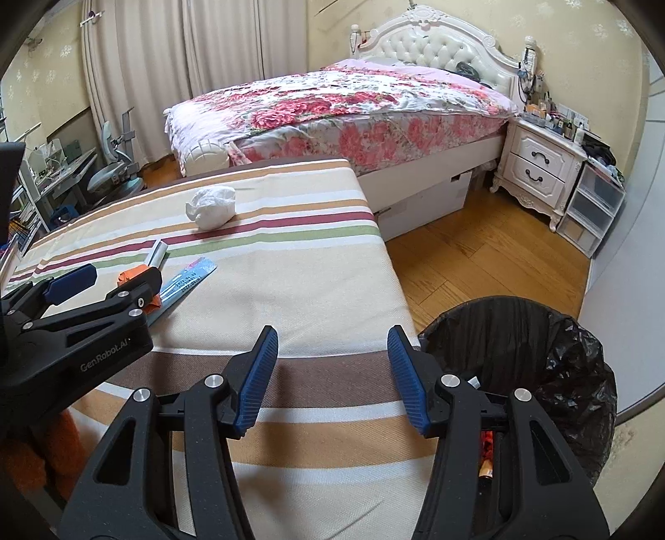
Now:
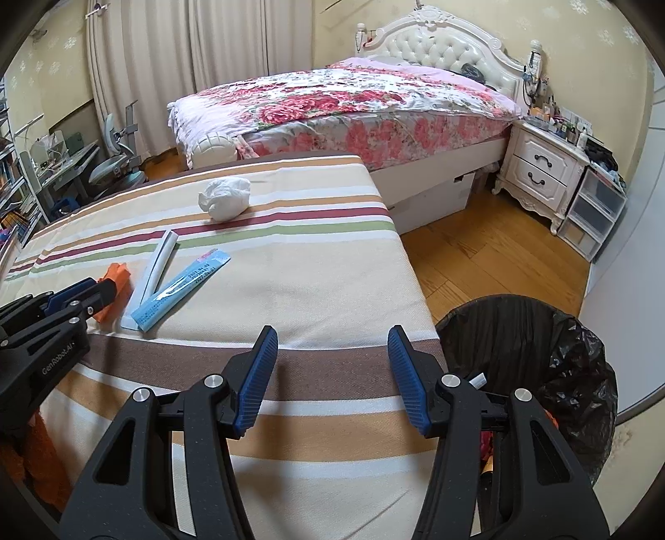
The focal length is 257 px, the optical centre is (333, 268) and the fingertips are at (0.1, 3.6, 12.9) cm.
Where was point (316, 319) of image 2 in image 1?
[295, 326]
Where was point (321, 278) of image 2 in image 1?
[301, 285]
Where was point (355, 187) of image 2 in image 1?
[341, 192]
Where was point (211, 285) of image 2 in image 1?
[197, 294]
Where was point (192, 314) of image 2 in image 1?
[178, 322]
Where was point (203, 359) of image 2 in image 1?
[190, 366]
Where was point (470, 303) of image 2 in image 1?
[461, 306]
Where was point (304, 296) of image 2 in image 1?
[283, 304]
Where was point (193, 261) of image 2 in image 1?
[181, 270]
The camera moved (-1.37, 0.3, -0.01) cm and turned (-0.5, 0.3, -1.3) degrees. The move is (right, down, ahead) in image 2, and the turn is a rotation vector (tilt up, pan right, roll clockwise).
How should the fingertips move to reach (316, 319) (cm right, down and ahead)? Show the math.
In image 1: (295, 326)
Lens distortion: small
Without the rotation = (295, 326) rotated by (0.5, -0.3, 1.3) degrees = (292, 323)
Shift in x = 292 - 316 = -24 px
Pixels from centre = 292 - 333 = -41 px
Depth = (focal length × move right - pixels from centre × move ahead) / shift = (257 × (-1.37) - (-41) × (-0.01)) / (-24) = (-352.09 - 0.41) / (-24) = -352.5 / (-24) = 14.7 cm
Right of the camera = (x - centre x) × depth / focal length = (316 - 333) × 14.7 / 257 = -1.0 cm
Down from the camera = (y - centre y) × depth / focal length = (319 - 268) × 14.7 / 257 = 2.9 cm
From the fingertips = (right, down, depth) - fingertips = (-1.0, 2.9, 14.7) - (0.1, 3.6, 12.9) = (-1.1, -0.7, 1.8) cm
Between the fingers? no
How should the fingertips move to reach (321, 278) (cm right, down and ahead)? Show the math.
In image 1: (301, 285)
Lens distortion: small
Without the rotation = (301, 285) rotated by (0.5, -0.3, 1.3) degrees = (299, 282)
Shift in x = 299 - 321 = -22 px
Pixels from centre = 299 - 333 = -34 px
Depth = (focal length × move right - pixels from centre × move ahead) / shift = (257 × (-1.37) - (-34) × (-0.01)) / (-22) = (-352.09 - 0.34) / (-22) = -352.43 / (-22) = 16.0 cm
Right of the camera = (x - centre x) × depth / focal length = (321 - 333) × 16.0 / 257 = -0.7 cm
Down from the camera = (y - centre y) × depth / focal length = (278 - 268) × 16.0 / 257 = 0.6 cm
From the fingertips = (right, down, depth) - fingertips = (-0.7, 0.6, 16.0) - (0.1, 3.6, 12.9) = (-0.8, -3.0, 3.1) cm
Between the fingers? no
